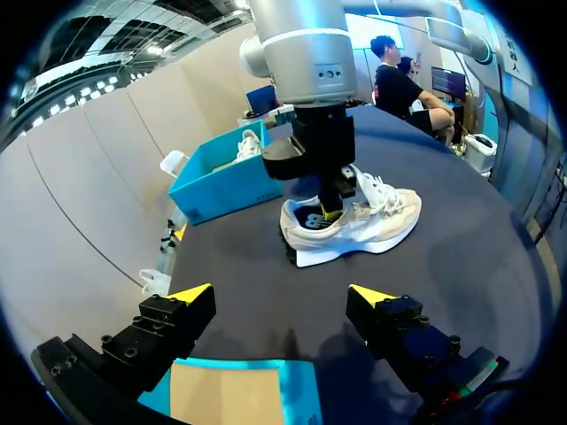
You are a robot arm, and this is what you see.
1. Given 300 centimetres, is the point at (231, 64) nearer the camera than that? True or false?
true
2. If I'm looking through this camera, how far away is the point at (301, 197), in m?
0.49 metres
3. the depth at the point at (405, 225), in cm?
28 centimetres
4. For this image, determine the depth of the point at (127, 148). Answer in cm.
141 centimetres
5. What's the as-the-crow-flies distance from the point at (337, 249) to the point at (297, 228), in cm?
9 centimetres
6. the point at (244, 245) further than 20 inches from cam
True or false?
false
